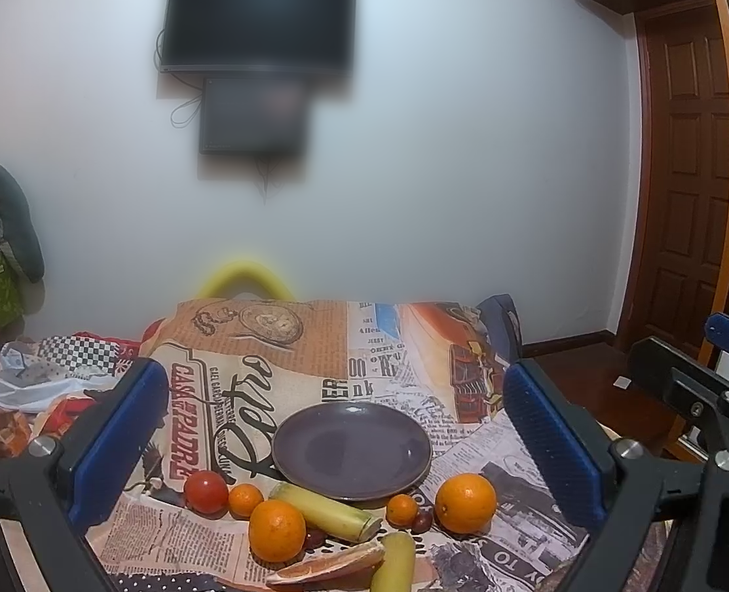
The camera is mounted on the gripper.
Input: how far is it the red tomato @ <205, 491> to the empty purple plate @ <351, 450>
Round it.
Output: 0.2 meters
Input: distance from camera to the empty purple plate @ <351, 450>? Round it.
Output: 0.5 meters
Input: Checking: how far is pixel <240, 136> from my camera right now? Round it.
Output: 1.3 meters
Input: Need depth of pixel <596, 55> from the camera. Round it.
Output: 1.7 meters
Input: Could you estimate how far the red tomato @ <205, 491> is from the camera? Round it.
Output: 0.4 meters
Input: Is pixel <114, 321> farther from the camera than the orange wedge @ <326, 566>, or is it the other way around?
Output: pixel <114, 321>
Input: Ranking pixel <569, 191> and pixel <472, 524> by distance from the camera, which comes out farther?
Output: pixel <569, 191>
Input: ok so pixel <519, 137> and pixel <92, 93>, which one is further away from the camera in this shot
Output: pixel <519, 137>
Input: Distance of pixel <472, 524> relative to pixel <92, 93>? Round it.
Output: 1.7 meters
